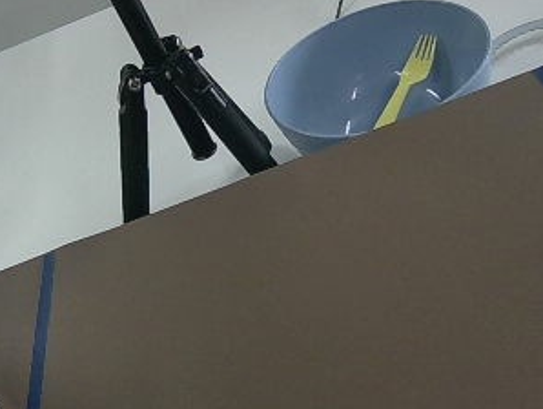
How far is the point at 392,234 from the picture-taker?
549 millimetres

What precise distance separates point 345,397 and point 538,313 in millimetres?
115

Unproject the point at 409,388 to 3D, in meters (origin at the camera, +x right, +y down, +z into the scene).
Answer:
(0.074, 0.098, 0.461)

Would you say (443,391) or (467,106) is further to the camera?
(467,106)

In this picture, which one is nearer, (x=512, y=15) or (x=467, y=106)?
(x=467, y=106)

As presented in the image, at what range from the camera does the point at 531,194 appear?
0.535 m

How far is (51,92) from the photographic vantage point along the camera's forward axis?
110.7cm

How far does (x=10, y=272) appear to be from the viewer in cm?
66.1

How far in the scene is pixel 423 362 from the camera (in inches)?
18.48

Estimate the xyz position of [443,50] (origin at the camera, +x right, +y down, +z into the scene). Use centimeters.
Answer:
(15.5, -13.9, 76.4)

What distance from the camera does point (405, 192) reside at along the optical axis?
57.5cm

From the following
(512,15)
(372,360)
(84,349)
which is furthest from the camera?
(512,15)

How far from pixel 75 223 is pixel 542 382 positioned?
55.0cm

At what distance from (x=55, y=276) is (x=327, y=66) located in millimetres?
317

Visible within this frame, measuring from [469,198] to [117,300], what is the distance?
250mm

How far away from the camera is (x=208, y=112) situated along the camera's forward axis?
0.664 meters

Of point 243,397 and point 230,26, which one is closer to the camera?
point 243,397

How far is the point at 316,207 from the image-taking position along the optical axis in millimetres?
596

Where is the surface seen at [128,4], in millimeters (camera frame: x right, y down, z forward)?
(-106, -148, 620)

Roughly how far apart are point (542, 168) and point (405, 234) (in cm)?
9.8

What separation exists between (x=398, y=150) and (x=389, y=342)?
17.2 cm

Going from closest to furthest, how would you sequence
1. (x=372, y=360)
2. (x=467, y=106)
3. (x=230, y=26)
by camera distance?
(x=372, y=360) < (x=467, y=106) < (x=230, y=26)

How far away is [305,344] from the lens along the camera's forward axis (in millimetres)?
507
